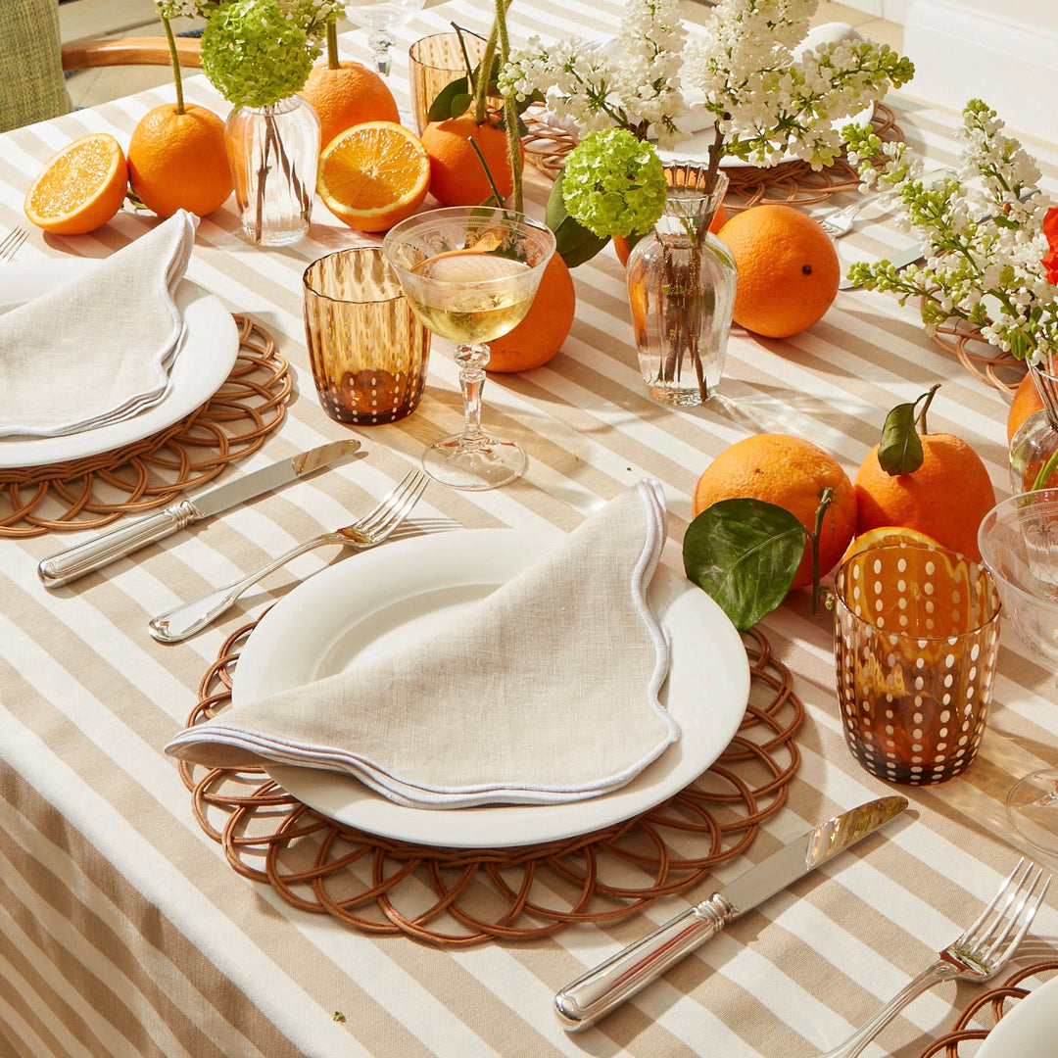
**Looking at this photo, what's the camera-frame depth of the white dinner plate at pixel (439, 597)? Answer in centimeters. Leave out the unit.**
111.2

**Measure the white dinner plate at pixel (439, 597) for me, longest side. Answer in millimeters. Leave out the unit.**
274

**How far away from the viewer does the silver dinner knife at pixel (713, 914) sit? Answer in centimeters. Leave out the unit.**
93.2

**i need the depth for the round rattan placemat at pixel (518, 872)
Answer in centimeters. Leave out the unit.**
96.1

